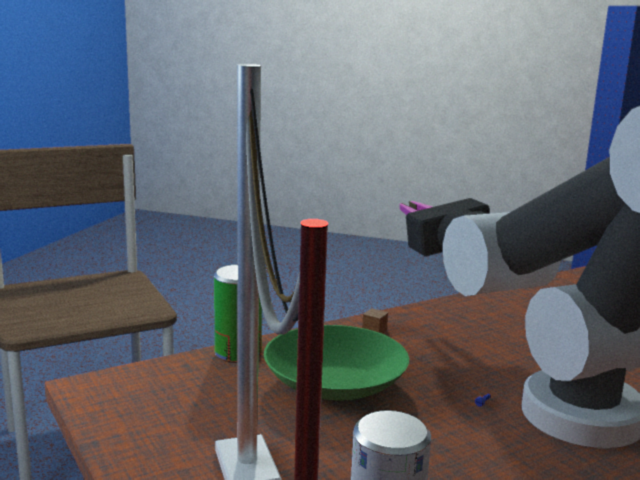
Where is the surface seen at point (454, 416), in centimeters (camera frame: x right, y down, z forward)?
(16.3, 21.4, 88.1)

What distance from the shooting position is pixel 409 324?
1145 mm

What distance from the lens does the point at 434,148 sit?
4055 mm

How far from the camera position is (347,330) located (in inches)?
40.40

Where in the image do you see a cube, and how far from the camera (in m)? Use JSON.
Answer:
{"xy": [375, 320], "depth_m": 1.096}

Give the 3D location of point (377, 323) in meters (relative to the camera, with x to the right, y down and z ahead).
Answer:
(0.087, 0.126, 1.095)

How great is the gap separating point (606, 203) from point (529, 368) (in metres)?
0.329

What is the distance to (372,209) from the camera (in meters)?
4.260

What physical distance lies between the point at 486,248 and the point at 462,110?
3164mm

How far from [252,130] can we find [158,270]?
3.078m

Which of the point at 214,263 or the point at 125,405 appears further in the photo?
the point at 214,263

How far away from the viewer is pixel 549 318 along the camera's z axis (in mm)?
837

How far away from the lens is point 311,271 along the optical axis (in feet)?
1.582

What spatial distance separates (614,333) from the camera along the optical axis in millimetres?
795

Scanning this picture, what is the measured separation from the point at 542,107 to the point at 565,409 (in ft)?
10.642

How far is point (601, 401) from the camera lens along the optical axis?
0.835 meters

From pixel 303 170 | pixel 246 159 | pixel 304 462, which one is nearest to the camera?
pixel 304 462

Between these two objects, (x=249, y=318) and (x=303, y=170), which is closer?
(x=249, y=318)
